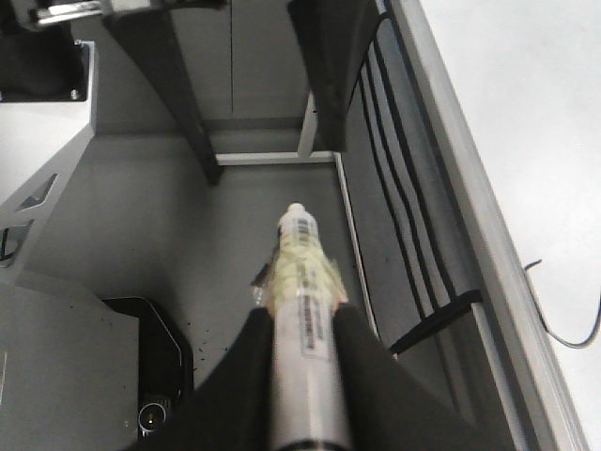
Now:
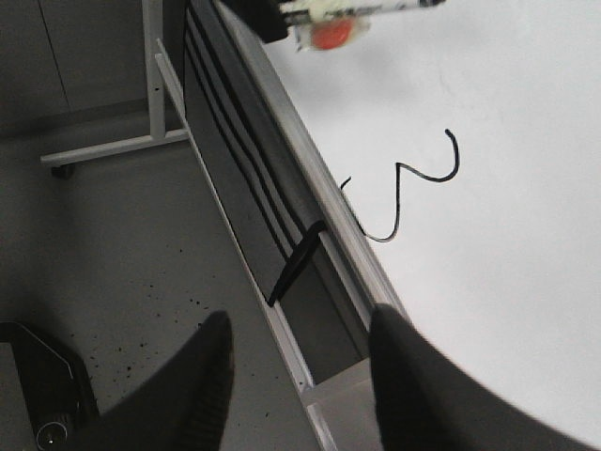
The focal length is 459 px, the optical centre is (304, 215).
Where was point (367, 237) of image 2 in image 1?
[550, 335]
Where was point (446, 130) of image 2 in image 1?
out of view
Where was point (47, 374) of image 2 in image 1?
[161, 355]
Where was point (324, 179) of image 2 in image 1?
[506, 254]
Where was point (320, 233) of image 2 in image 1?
[474, 304]
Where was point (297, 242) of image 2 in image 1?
[441, 305]
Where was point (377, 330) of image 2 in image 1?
on the gripper
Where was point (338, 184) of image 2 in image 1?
[522, 264]
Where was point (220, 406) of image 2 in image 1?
on the gripper
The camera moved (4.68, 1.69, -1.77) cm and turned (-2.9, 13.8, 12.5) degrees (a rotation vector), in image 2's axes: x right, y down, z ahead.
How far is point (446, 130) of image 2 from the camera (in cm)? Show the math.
Same point in image 1: out of view, so can't triangulate
Estimated depth ≈ 31.9 cm
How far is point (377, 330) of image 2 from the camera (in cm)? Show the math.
Same point in image 1: it moves with the camera, so can't triangulate
Estimated depth ≈ 10.4 cm
